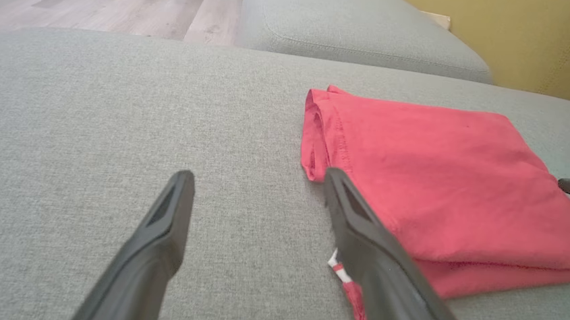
Q: For this photo, is pixel x=183, y=13 or pixel x=149, y=302 closer to the camera?
A: pixel x=149, y=302
Q: More than 0.099 m between the camera and pixel x=54, y=207?
A: yes
Q: what is distance of pixel x=288, y=209 to the camera
Measure in m.
A: 0.233
Q: I'm trying to figure out if pixel x=463, y=288 or pixel x=36, y=303 is closer to the camera. Which?
A: pixel x=36, y=303
Q: In the actual world, pixel x=183, y=13 is how far from pixel x=36, y=303, in m?
A: 1.790
Q: Given 0.38 m, is pixel x=404, y=179 nearer the camera than that?
A: yes
Q: Kindly provide the distance between pixel x=54, y=207 and pixel x=404, y=179. Measure in m.
A: 0.236
